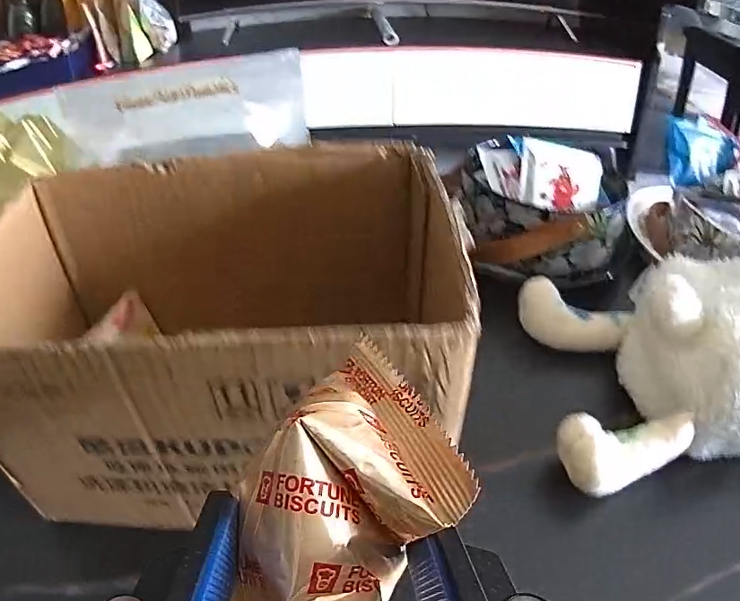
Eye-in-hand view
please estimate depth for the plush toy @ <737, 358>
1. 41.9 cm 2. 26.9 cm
2.
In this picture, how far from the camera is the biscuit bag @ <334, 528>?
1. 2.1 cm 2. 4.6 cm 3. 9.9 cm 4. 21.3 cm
3.
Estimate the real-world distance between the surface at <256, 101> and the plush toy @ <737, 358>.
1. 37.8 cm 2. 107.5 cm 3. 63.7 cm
1.
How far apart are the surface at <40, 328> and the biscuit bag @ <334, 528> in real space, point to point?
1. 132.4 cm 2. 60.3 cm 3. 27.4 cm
3.
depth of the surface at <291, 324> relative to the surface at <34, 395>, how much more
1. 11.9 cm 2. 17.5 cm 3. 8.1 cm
2.
